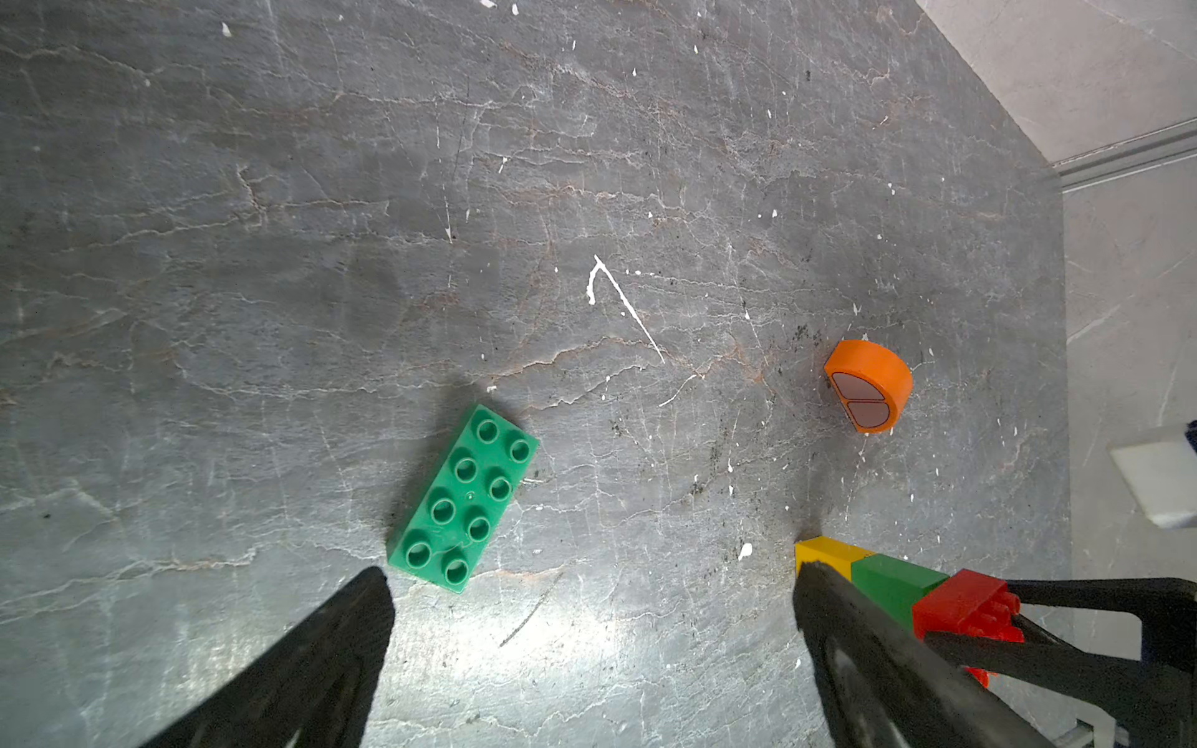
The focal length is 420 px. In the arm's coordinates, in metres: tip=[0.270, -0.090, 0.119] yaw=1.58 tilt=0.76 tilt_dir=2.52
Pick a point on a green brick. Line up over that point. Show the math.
Green brick: at (438, 546)
Where the gripper would land: (494, 516)
Error right in the image ~ -0.021 m
Error up in the image ~ -0.009 m
Image right, in the arm's axes = (cos(yaw), sin(yaw)) = (cos(1.58), sin(1.58)) = (-0.009, 1.000)
Image up, in the arm's axes = (-sin(yaw), cos(yaw)) = (-1.000, -0.009)
Move = error right * image right + error up * image up = -0.021 * (-0.009, 1.000) + (-0.009) * (-1.000, -0.009) = (0.009, -0.021) m
New position = tip + move = (0.270, -0.090) + (0.009, -0.021) = (0.279, -0.111) m
Distance to move = sqrt(0.009**2 + (-0.021)**2) = 0.023 m
Already lined up (within 0.02 m)? 0.023 >= 0.02, so no
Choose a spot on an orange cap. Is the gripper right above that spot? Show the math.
Orange cap: at (870, 378)
Where the gripper would land: (494, 516)
Error right in the image ~ 0.262 m
Error up in the image ~ 0.061 m
Image right, in the arm's axes = (cos(yaw), sin(yaw)) = (cos(1.58), sin(1.58)) = (-0.009, 1.000)
Image up, in the arm's axes = (-sin(yaw), cos(yaw)) = (-1.000, -0.009)
Move = error right * image right + error up * image up = 0.262 * (-0.009, 1.000) + 0.061 * (-1.000, -0.009) = (-0.063, 0.261) m
New position = tip + move = (0.270, -0.090) + (-0.063, 0.261) = (0.207, 0.171) m
Distance to move = sqrt((-0.063)**2 + 0.261**2) = 0.268 m
Lined up (within 0.02 m)? 0.268 >= 0.02, so no
